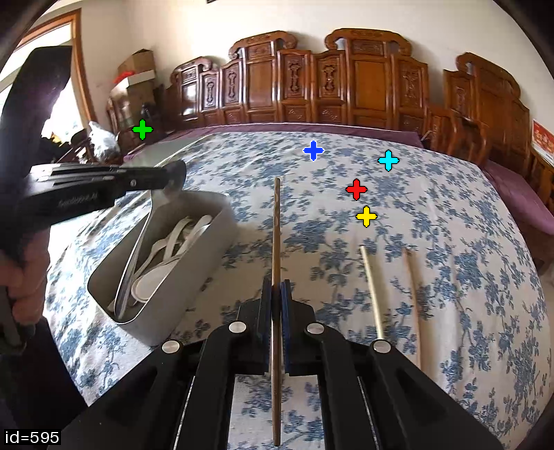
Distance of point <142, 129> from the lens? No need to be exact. about 145 centimeters
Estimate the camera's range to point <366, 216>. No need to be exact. about 29 centimeters
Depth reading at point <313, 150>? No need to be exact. about 50 centimeters
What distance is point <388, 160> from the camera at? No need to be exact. about 43 centimeters
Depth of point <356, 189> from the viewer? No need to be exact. about 35 centimeters
